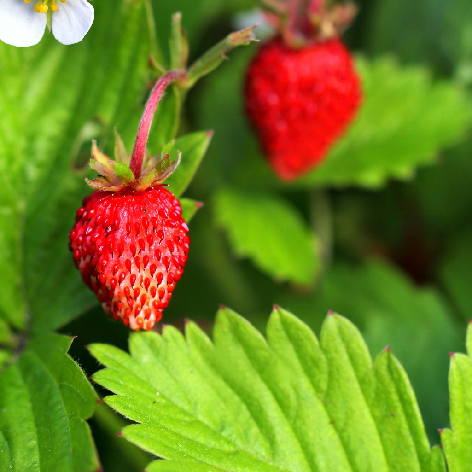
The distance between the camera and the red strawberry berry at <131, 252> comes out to 11.6 cm.
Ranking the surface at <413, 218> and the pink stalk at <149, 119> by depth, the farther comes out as the surface at <413, 218>.
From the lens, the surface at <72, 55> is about 14.3 cm away.
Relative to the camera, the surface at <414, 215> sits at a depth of 19.2 cm.
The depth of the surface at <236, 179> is 18.1 cm.
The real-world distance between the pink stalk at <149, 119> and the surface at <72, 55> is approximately 3.0 cm.
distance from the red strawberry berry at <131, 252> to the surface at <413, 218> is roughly 8.8 cm
